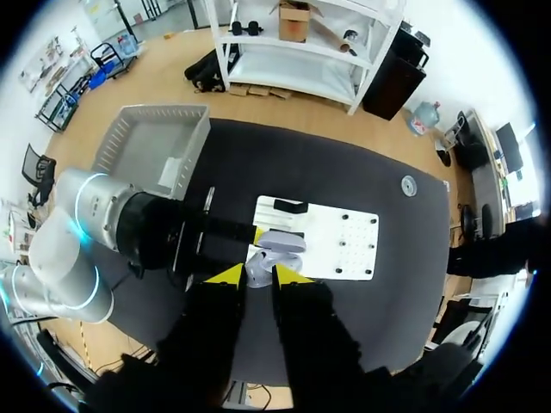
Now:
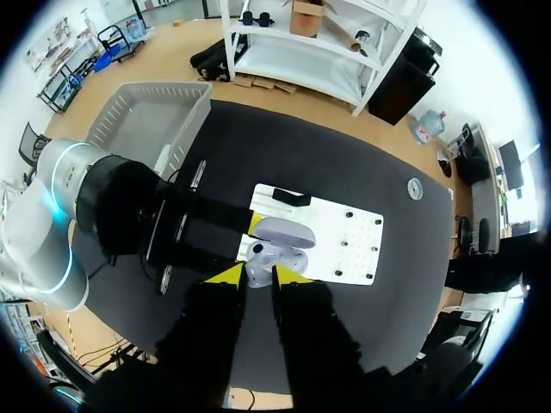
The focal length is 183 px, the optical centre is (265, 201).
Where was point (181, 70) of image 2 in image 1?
[176, 82]
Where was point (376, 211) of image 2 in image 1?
[371, 211]
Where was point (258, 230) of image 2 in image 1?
[261, 241]
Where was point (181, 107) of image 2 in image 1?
[182, 126]
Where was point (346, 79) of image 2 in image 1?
[338, 79]
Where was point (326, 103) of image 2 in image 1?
[321, 105]
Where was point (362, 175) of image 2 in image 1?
[356, 179]
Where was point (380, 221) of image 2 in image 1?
[376, 220]
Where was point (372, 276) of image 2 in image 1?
[371, 272]
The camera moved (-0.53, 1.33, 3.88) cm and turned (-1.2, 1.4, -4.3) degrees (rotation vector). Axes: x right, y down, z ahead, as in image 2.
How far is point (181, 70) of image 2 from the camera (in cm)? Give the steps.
Same point in image 1: (176, 82)
Lens distortion: too large to triangulate
Depth by eye ≈ 137.7 cm
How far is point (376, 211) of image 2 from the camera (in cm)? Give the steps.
Same point in image 1: (371, 211)
Lens distortion: too large to triangulate
Depth by eye ≈ 36.4 cm
